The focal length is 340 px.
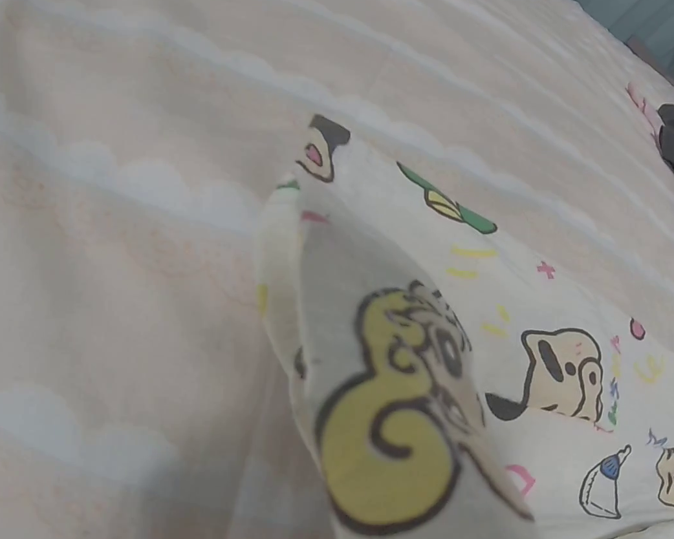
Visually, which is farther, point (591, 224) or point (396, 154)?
point (591, 224)

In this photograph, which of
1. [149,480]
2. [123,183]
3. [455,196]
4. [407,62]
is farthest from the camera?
[407,62]

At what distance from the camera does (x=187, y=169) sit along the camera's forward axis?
0.12 m

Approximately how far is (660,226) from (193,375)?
1.188ft

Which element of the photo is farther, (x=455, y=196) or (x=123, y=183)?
(x=455, y=196)

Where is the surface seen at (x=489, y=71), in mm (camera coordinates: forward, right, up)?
(214, 104, 151)

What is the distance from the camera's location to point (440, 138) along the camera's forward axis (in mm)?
159

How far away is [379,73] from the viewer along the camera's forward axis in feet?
0.55

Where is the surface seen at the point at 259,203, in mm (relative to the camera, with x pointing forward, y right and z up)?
(116, -27, 22)

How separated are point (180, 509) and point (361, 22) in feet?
0.81

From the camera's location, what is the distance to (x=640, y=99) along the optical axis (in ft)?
1.24

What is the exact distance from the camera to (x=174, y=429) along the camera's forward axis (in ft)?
0.27

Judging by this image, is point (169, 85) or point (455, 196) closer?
point (169, 85)

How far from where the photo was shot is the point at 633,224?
195 millimetres

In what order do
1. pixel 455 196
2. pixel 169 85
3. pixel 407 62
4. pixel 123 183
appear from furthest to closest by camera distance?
1. pixel 407 62
2. pixel 455 196
3. pixel 169 85
4. pixel 123 183

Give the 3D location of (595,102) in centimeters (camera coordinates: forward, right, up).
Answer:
(28.2, 27.3, 19.8)

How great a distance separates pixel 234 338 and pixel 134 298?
0.03 m

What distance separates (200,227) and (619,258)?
23.0 centimetres

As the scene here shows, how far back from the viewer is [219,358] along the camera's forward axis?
93 millimetres

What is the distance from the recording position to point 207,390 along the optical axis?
8.8cm

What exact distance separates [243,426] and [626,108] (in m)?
0.56

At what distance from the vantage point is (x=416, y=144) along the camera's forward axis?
15.2 cm

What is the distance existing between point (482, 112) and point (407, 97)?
0.05 meters
